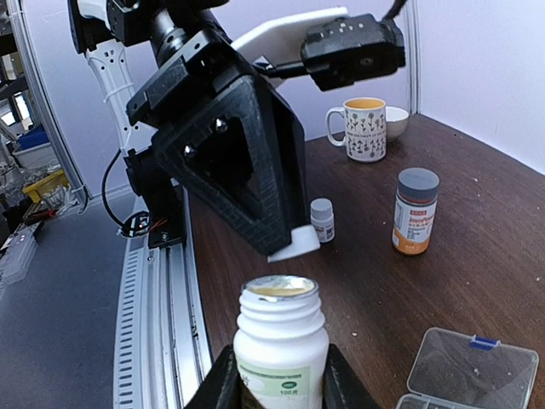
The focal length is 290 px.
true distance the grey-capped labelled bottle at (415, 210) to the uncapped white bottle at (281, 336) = 30 cm
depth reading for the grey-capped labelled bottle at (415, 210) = 32 cm
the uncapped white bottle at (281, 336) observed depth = 7 cm
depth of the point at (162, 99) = 12 cm
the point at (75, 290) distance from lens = 39 cm
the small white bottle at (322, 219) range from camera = 39 cm
